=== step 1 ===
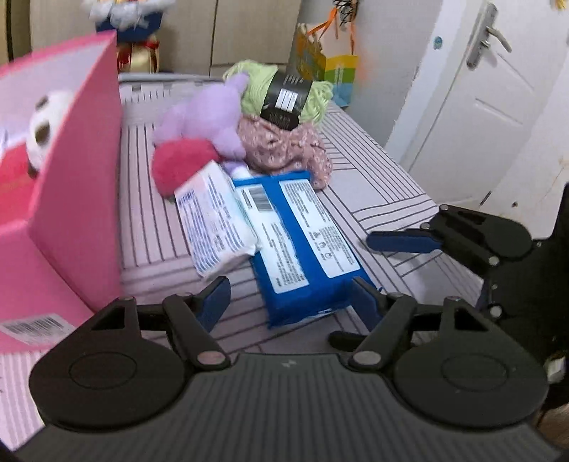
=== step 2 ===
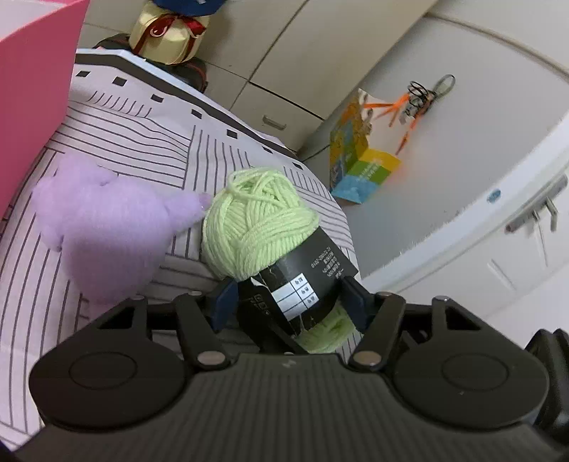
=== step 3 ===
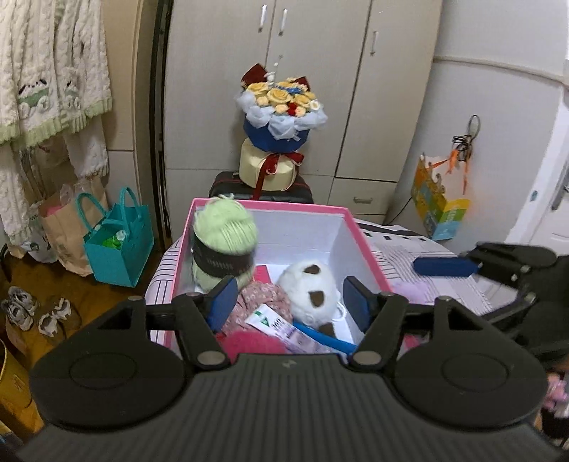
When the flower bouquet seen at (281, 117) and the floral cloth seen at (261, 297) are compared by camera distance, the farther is the flower bouquet.
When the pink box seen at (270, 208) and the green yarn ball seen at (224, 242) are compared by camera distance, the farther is the pink box.
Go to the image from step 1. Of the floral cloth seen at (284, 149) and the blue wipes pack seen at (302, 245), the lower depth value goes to the blue wipes pack.
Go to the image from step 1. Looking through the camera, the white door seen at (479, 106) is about 63.7 cm away.
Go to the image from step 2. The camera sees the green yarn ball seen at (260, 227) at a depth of 14.4 cm.
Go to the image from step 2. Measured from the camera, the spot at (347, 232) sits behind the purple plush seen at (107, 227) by 22.5 cm.
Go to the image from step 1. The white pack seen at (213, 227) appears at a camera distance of 16.2 cm.
